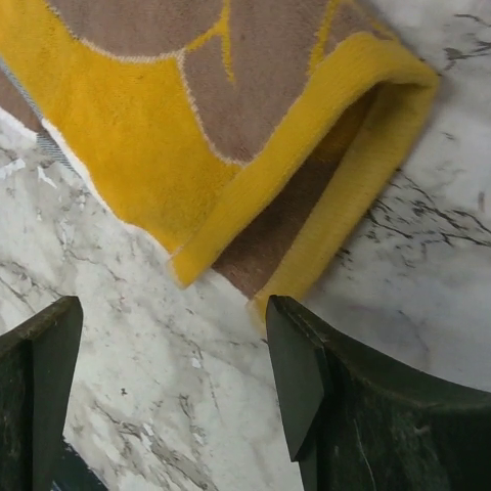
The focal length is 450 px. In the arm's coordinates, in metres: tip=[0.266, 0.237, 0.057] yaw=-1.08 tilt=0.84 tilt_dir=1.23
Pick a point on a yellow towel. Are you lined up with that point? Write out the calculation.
Yellow towel: pixel (203, 96)
Going straight down, the gripper lands at: (239, 269)
Gap right in the picture ~ -0.011 m
Gap up in the picture ~ 0.067 m
Picture right, in the arm's axes = (cos(yaw), sin(yaw)) = (cos(-1.08), sin(-1.08)) = (0.471, -0.882)
Picture up, in the arm's axes = (-sin(yaw), cos(yaw)) = (0.882, 0.471)
Move = gap right * picture right + gap up * picture up = -0.011 * (0.471, -0.882) + 0.067 * (0.882, 0.471) = (0.054, 0.041) m
New position = tip + move = (0.266, 0.237) + (0.054, 0.041) = (0.320, 0.278) m
Length of the move = sqrt(0.054**2 + 0.041**2) = 0.068 m
Lined up (within 0.02 m)? 0.068 >= 0.02, so no
